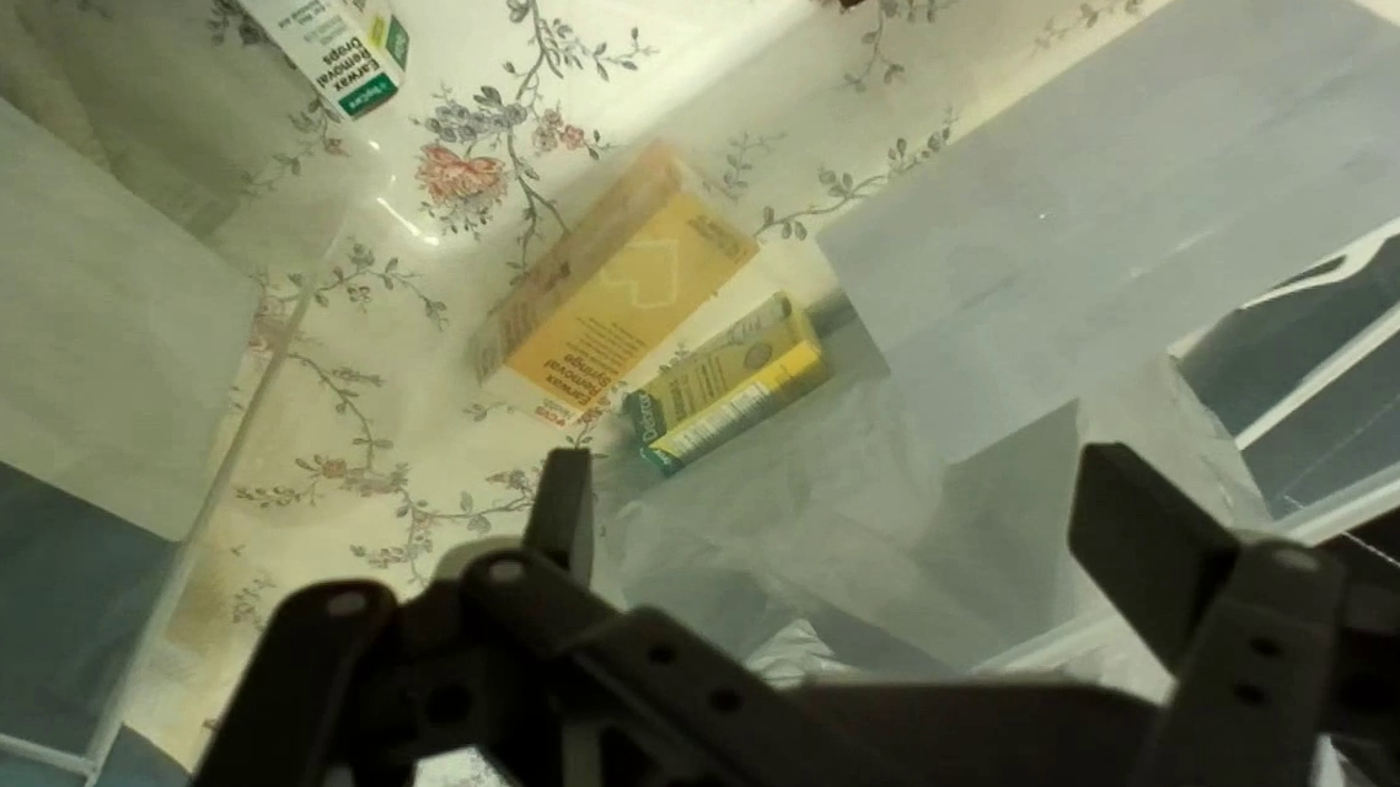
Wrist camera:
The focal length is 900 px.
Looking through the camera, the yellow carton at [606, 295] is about 384 millimeters away.
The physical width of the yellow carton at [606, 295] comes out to 65 millimeters.
